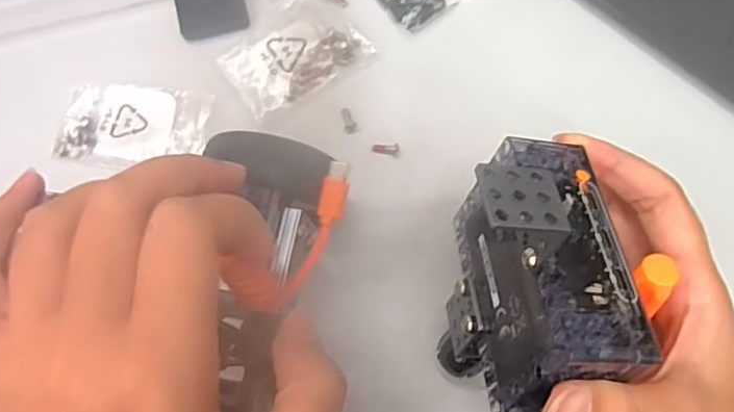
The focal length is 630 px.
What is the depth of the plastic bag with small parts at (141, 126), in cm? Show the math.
Edge pixels: (62, 119), (205, 138)
Real size ≈ 7.5 cm
Size in pixels = √((205 - 62)² + (138 - 119)²) = 144 px
Depth = focal length × real size / size in pixels = 630 × 7.5 / 144 = 32.8 cm
